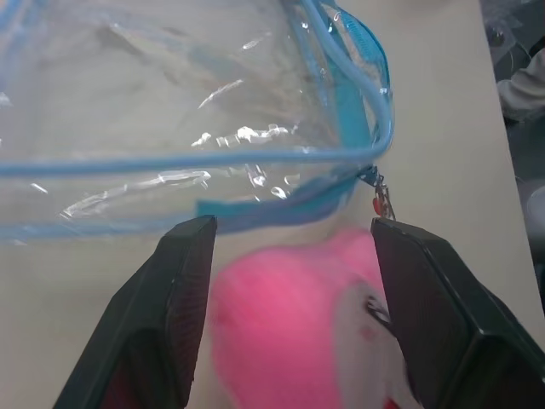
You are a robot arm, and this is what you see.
Operator: i need the depth for pixel <174, 285>
Measure in centimeters. Tell me briefly.
Robot: The camera is 6.4 cm from pixel <174, 285>.
Operator: How far apart, point to point, are pixel <480, 288> and pixel <174, 285>? Measure in centimeters. Tell me briefly.
Robot: roughly 5.8 cm
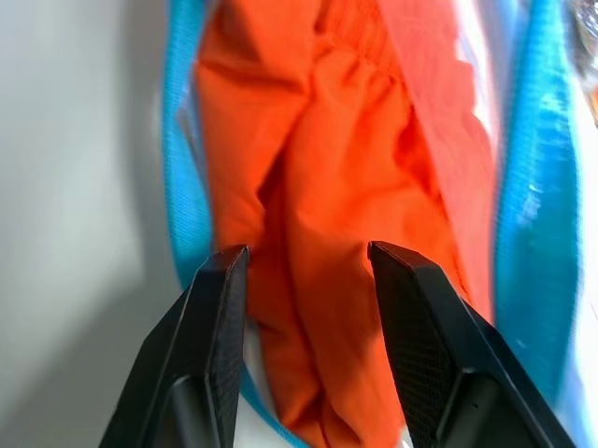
Operator: i need the depth for pixel <352, 282>
Measure in centimeters. Tell me briefly.
Robot: The camera is 9.7 cm from pixel <352, 282>.
Operator: How far apart, point to point, are pixel <359, 128> and pixel <224, 402>? Measure in centimeters. Tell me briefly.
Robot: roughly 8.5 cm
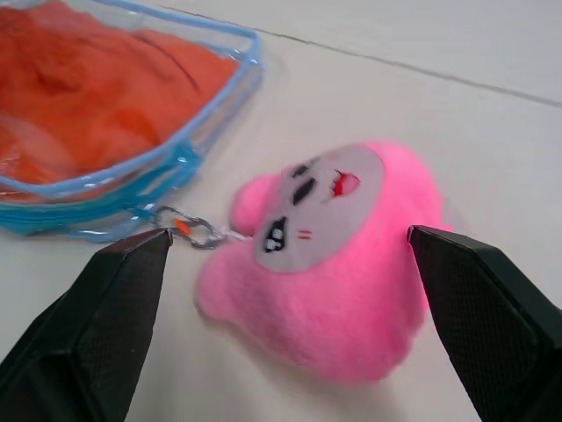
Operator: i need the depth for pixel <150, 200>
Measure in centimeters. Tell me briefly.
Robot: The camera is 16.4 cm from pixel <150, 200>.
Operator: How far apart, point to point, are pixel <107, 95> and pixel <255, 333>? Measure in centimeters. Tell me briefly.
Robot: roughly 15.3 cm
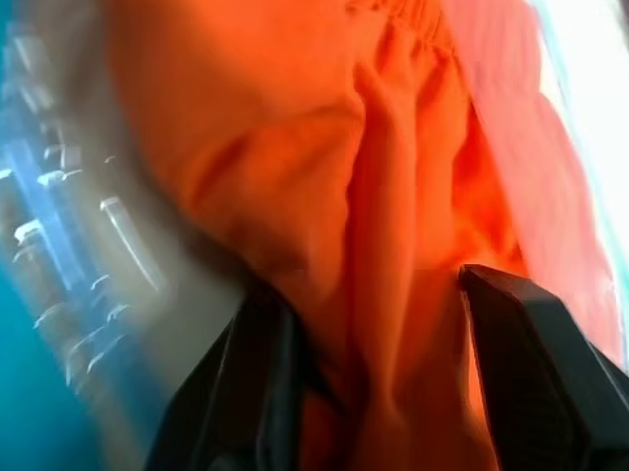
Operator: i need the depth for pixel <199, 134>
Measure in centimeters. Tell me briefly.
Robot: The camera is 7.1 cm from pixel <199, 134>.
Operator: How far apart, point to point, are pixel <223, 107> and pixel <396, 67>? Measure in centimeters. Tell me briefly.
Robot: roughly 4.7 cm
